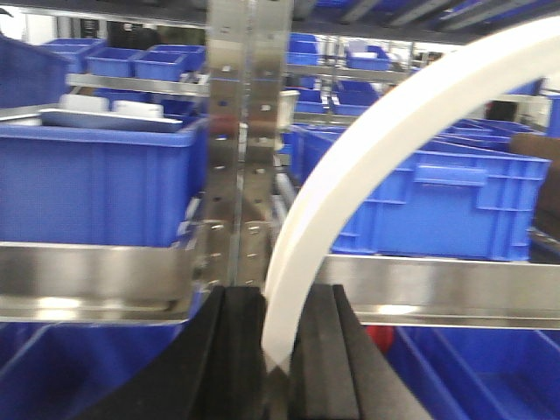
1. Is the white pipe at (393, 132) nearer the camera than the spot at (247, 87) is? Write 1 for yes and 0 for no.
1
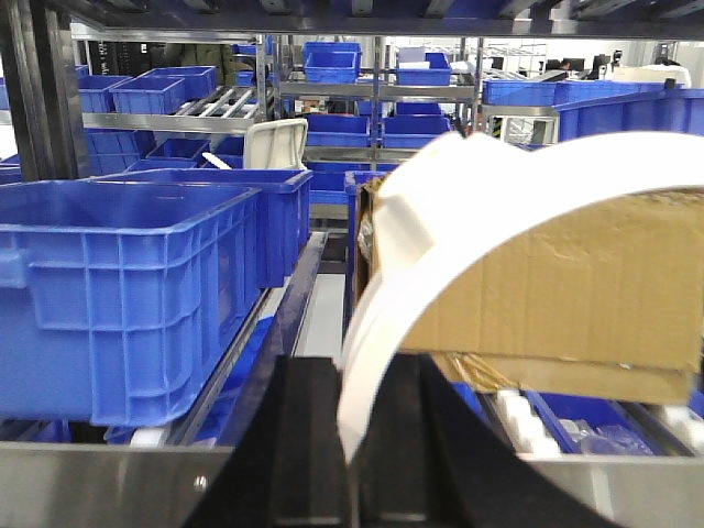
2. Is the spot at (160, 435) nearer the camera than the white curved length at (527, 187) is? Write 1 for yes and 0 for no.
0
